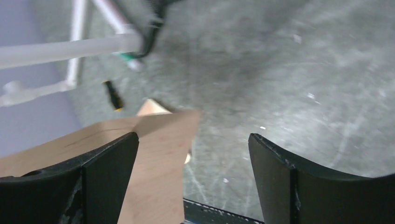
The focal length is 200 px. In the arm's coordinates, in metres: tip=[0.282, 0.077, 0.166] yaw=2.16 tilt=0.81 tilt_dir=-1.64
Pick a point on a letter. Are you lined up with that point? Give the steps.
Letter: pixel (158, 153)
Going straight down, the gripper lands at: (275, 87)
Error right in the picture ~ -0.042 m
Error up in the picture ~ -0.034 m
Picture right, in the arm's axes = (cos(yaw), sin(yaw)) = (cos(2.16), sin(2.16)) = (-0.556, 0.831)
Picture up, in the arm's axes = (-sin(yaw), cos(yaw)) = (-0.831, -0.556)
Move = error right * picture right + error up * picture up = -0.042 * (-0.556, 0.831) + (-0.034) * (-0.831, -0.556) = (0.052, -0.016) m
New position = tip + move = (0.282, 0.077) + (0.052, -0.016) = (0.334, 0.061) m
Distance to move = sqrt(0.052**2 + (-0.016)**2) = 0.054 m
Lined up (within 0.02 m)? 0.054 >= 0.02, so no
